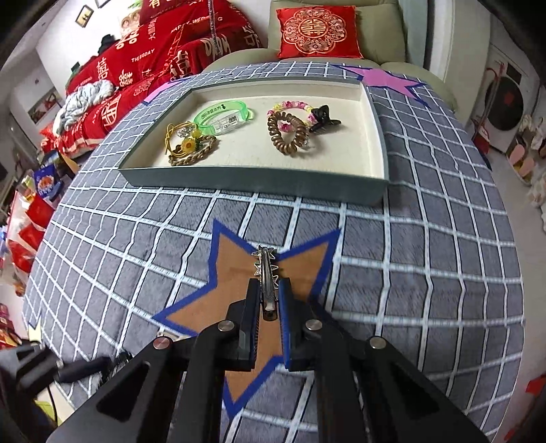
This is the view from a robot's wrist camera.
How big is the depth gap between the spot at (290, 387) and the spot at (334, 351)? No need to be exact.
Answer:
Something like 5 centimetres.
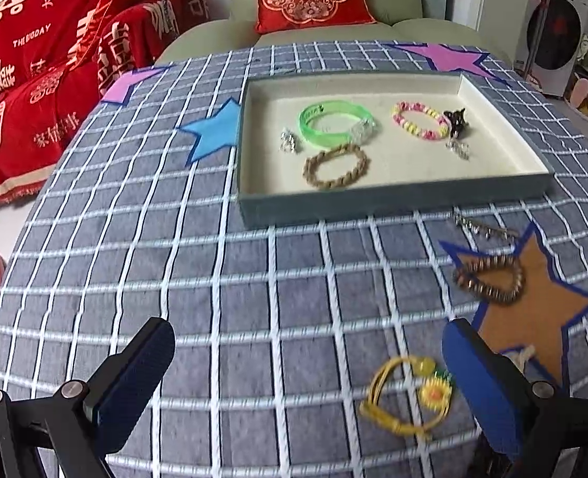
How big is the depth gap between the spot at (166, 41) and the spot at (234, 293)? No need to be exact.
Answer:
Something like 65 centimetres.
